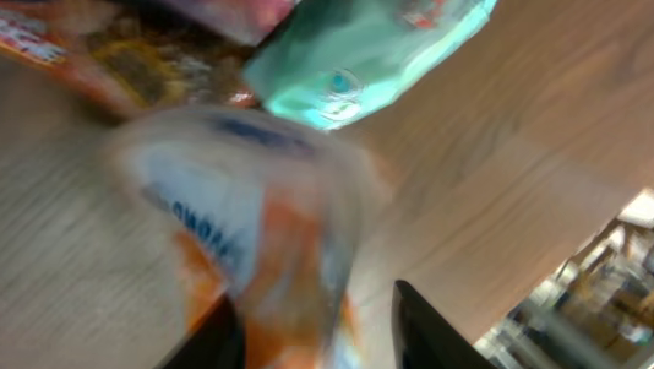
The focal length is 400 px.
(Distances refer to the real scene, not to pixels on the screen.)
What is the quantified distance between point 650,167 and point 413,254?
33.1 centimetres

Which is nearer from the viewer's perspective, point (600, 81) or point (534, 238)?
point (600, 81)

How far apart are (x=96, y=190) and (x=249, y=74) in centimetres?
7.5

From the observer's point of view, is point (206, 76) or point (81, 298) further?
point (81, 298)

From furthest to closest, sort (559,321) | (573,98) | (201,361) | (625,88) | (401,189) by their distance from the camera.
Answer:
1. (559,321)
2. (625,88)
3. (573,98)
4. (401,189)
5. (201,361)

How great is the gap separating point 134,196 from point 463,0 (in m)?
0.137

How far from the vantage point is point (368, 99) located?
0.122m

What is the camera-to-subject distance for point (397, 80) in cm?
12.3

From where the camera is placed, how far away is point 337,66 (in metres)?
0.110

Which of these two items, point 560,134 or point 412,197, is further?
point 560,134

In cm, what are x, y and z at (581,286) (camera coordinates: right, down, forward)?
(90.8, 36.3, 146.2)

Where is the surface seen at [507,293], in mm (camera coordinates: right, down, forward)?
(182, 110, 411)

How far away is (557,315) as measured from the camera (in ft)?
4.724

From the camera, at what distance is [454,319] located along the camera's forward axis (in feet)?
1.229

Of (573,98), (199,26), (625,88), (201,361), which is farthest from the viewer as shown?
(625,88)

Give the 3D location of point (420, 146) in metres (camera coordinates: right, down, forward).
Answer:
(0.051, -0.021, 0.220)

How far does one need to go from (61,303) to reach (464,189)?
232 millimetres

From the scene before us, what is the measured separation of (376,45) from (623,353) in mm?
1598

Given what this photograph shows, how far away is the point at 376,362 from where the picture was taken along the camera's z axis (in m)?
0.339

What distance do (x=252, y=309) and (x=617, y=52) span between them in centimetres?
31.2

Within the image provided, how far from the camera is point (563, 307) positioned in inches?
57.10

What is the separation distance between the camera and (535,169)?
0.303m

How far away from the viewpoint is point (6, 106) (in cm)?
11.4
